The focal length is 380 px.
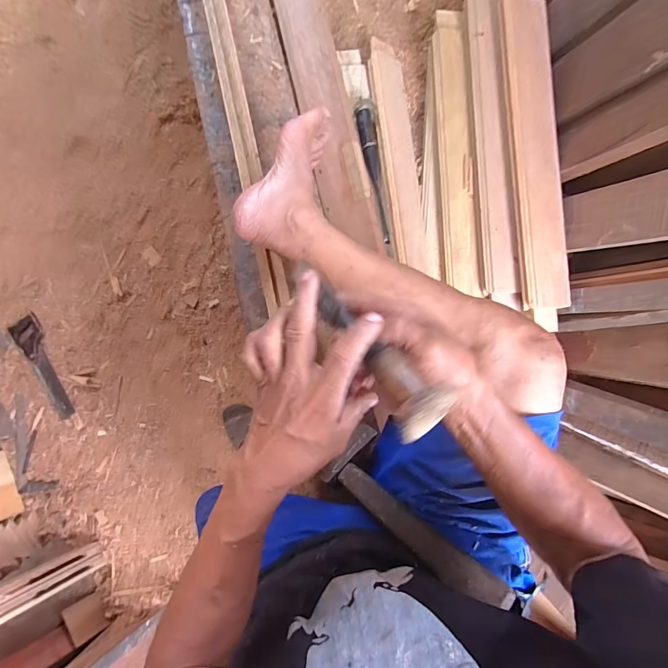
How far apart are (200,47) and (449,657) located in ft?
3.243

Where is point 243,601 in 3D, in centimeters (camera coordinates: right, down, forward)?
(-8.1, 24.5, 31.8)

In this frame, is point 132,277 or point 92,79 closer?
point 132,277

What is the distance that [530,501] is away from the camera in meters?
0.337

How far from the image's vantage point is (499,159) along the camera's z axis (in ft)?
2.681

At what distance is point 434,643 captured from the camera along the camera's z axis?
26.1 cm

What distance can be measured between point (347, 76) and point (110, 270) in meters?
0.918

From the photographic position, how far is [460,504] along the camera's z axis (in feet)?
1.479

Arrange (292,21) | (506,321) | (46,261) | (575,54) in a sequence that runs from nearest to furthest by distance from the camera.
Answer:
(506,321), (575,54), (292,21), (46,261)

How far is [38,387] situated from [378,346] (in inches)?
50.54

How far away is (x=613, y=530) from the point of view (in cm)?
32.1

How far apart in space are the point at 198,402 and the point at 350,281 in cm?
84.9

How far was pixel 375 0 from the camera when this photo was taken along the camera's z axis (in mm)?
997

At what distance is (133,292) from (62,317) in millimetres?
228

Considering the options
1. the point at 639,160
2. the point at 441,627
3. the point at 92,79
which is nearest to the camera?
the point at 441,627

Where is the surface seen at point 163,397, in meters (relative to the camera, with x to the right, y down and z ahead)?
(-0.535, 0.208, 1.175)

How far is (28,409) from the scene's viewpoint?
1.150 meters

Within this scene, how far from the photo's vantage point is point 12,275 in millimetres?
1244

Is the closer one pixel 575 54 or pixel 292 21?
pixel 575 54

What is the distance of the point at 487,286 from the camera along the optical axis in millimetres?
813

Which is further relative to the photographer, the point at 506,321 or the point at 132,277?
the point at 132,277

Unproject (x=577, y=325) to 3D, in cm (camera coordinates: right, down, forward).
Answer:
(52.9, -1.1, 83.0)

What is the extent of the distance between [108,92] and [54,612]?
1706 millimetres
